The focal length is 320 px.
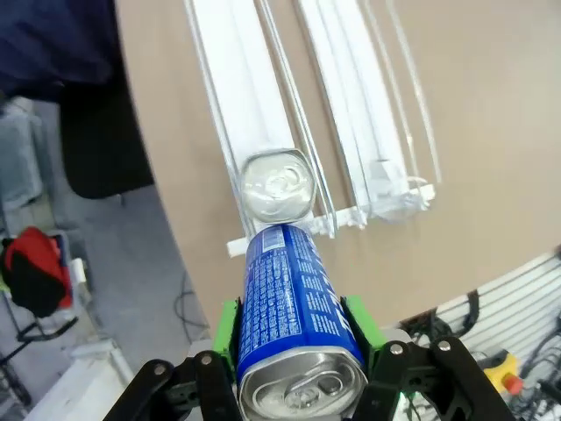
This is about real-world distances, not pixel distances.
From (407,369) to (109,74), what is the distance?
929mm

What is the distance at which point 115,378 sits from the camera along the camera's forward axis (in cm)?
130.0

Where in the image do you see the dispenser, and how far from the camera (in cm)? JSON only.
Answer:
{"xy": [360, 131], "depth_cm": 33.0}

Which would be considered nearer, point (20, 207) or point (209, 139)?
point (209, 139)

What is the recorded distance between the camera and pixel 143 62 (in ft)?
1.00

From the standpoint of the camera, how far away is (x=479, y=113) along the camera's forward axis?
34.0 centimetres

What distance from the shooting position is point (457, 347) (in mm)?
99

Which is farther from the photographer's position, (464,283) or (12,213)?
(12,213)

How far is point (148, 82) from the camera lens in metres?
0.31

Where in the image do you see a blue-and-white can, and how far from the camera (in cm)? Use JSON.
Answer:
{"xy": [289, 289], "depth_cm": 13.5}

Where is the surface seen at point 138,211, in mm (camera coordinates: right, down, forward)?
(-635, -65, 1253)

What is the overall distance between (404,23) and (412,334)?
0.49 metres

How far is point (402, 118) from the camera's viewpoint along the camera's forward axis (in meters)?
0.34

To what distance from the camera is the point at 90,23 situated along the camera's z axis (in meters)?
0.54

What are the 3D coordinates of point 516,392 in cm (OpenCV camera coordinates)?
(49.5, 35.6, 48.5)

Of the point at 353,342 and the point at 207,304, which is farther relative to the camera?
the point at 207,304

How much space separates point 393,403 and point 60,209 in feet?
5.24

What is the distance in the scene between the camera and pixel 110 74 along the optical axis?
0.71m

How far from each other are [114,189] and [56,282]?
597 mm
